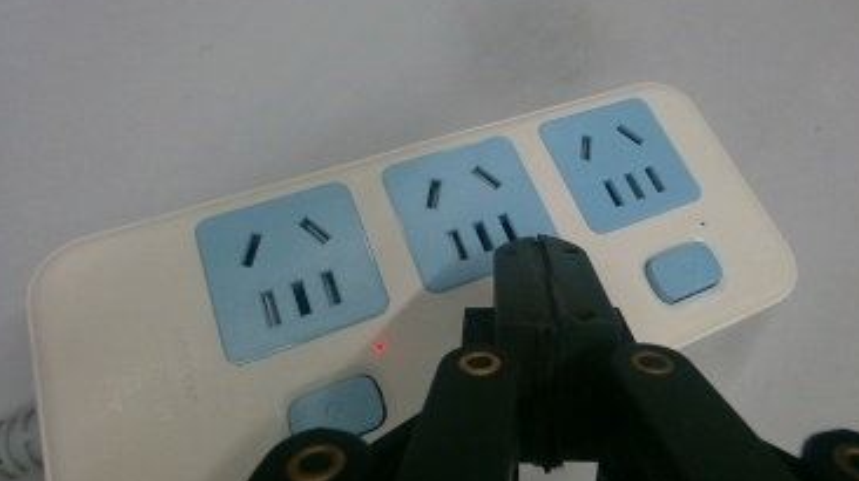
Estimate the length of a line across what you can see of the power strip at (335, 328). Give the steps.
Real size: about 16.3 cm
Endpoints: (40, 413), (758, 208)
Size in pixels = sqrt((758 - 40)^2 + (413 - 208)^2) = 747 px
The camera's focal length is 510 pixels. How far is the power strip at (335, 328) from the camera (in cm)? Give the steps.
Depth = focal length * real size / size in pixels = 510 * 16.3 / 747 = 11.1 cm
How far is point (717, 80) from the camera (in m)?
0.189
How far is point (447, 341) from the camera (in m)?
0.107
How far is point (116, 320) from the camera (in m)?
0.101
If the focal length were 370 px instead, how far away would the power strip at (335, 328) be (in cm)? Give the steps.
Depth = focal length * real size / size in pixels = 370 * 16.3 / 747 = 8.1 cm
